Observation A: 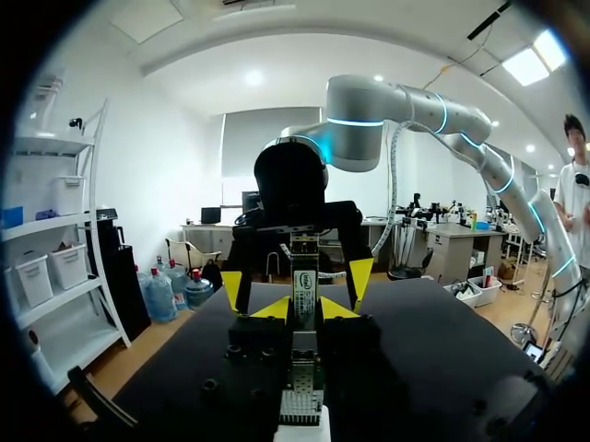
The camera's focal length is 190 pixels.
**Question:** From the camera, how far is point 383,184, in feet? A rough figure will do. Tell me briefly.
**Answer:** Point 383,184 sits about 9 ft away.

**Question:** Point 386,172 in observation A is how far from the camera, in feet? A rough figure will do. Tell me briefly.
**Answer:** I'd estimate 9 ft.

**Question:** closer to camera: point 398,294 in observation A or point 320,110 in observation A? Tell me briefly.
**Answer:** Closer: point 398,294 in observation A

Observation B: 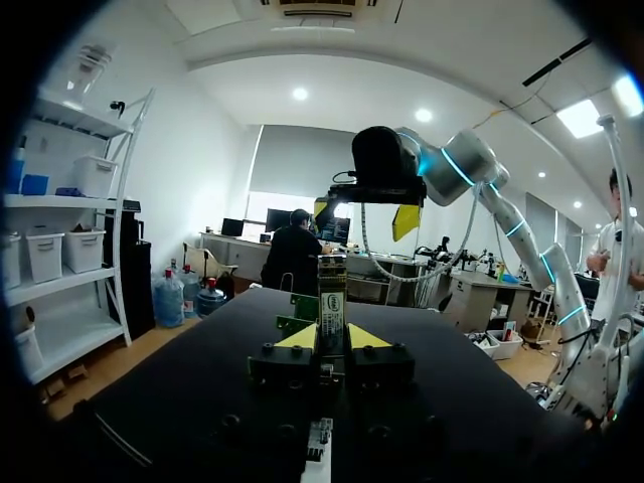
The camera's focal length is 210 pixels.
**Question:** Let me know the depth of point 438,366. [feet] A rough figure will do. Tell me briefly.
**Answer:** Roughly 1 ft.

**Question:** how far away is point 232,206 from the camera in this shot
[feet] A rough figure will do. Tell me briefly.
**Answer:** Around 10 ft.

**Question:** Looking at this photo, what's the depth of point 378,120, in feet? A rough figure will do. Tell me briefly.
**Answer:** Maybe 8 ft.

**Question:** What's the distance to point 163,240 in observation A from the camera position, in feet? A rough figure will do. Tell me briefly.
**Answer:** 6 ft.

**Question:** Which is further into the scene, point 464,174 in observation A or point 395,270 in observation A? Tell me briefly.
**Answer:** I'd go with point 464,174 in observation A.

